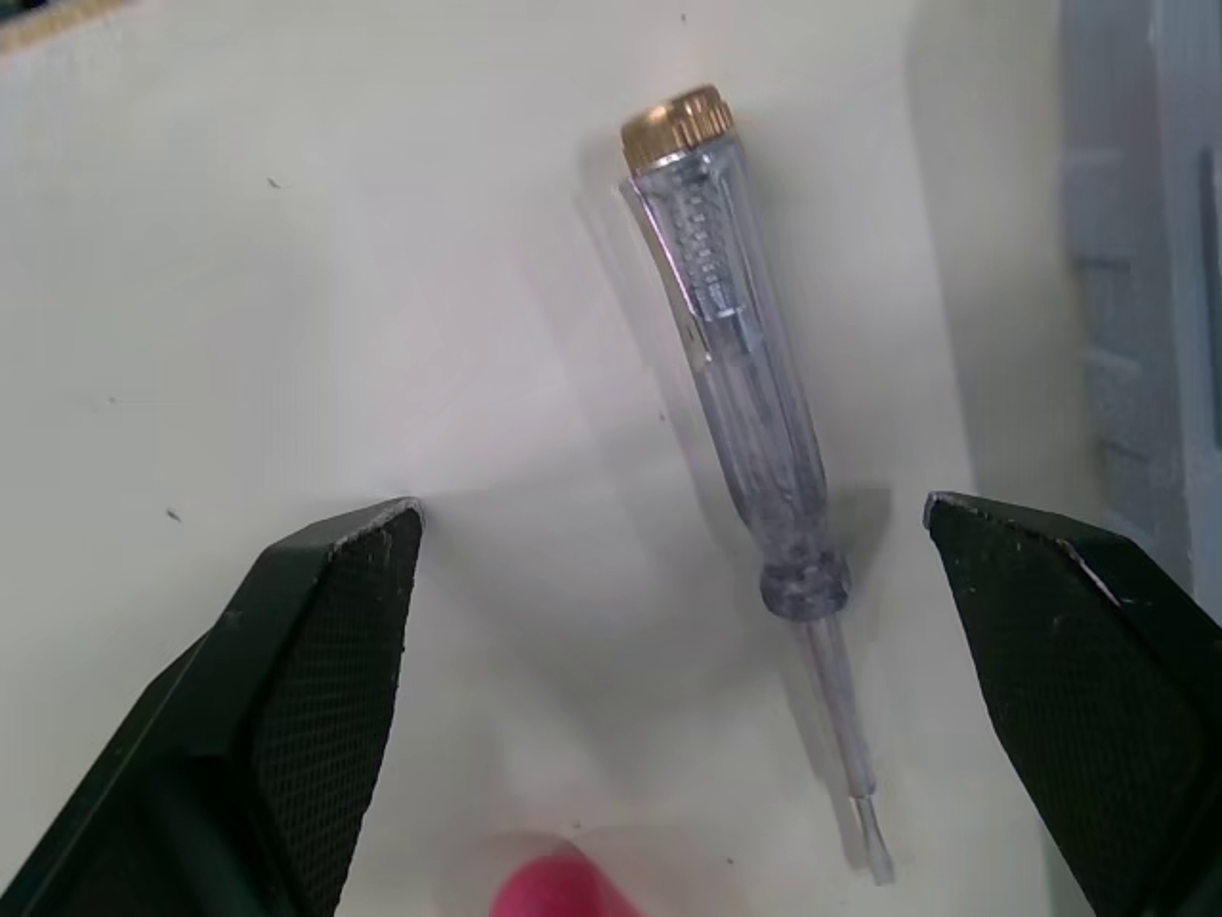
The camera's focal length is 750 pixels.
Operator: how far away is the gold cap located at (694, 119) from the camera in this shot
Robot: 80 millimetres
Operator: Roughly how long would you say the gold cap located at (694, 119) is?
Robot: 12 millimetres
